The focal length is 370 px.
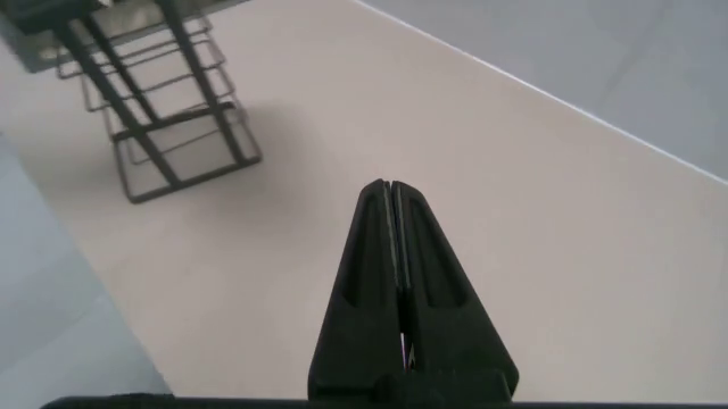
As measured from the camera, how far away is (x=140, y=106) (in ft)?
1.629

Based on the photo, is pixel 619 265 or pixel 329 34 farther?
pixel 329 34

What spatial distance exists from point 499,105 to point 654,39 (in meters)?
0.204

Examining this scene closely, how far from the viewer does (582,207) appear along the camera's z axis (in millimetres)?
478

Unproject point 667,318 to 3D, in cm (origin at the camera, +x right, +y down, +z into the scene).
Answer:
(32.6, 12.4, 39.8)

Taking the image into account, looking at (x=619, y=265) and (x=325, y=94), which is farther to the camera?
(x=325, y=94)

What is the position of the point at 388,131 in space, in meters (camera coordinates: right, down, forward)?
(0.037, -0.103, 0.534)

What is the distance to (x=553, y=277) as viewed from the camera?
0.415 m

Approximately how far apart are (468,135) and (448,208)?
0.142 metres

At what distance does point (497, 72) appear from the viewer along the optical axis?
0.612 metres

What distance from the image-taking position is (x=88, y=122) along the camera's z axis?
1.642 ft

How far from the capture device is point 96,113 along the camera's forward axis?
0.513 meters

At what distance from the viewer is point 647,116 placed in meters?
0.477

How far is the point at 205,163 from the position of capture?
465 millimetres

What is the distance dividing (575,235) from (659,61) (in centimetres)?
22.5

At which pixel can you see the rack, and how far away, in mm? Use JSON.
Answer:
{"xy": [171, 114], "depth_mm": 516}

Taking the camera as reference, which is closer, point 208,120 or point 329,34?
point 208,120

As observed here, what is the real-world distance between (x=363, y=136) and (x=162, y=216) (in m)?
0.272
